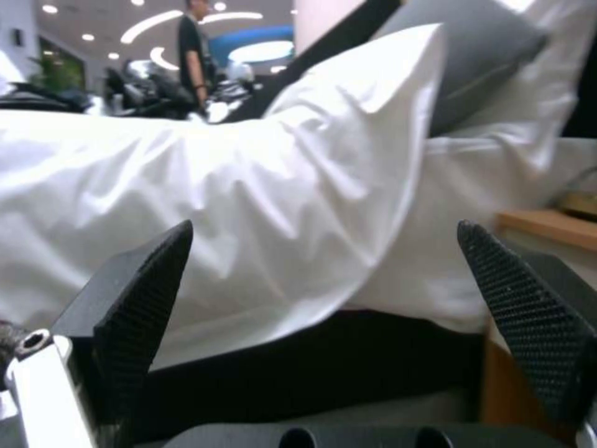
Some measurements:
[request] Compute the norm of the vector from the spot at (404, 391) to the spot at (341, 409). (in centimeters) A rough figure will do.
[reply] 11
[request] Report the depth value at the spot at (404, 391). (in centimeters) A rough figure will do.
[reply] 48
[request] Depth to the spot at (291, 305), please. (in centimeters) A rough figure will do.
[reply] 34
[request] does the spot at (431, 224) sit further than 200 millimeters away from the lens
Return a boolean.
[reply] True
